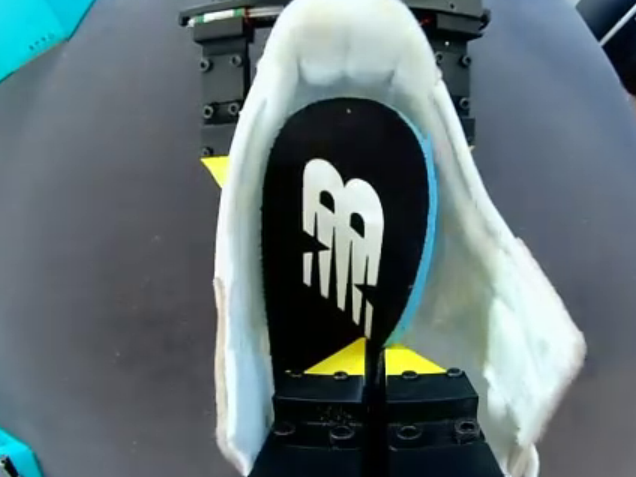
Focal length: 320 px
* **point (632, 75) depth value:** 975 millimetres
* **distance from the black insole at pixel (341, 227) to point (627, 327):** 254 millimetres
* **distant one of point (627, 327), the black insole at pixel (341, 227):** point (627, 327)
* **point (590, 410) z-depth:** 143 millimetres
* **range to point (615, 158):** 186 millimetres
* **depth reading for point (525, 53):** 210 millimetres
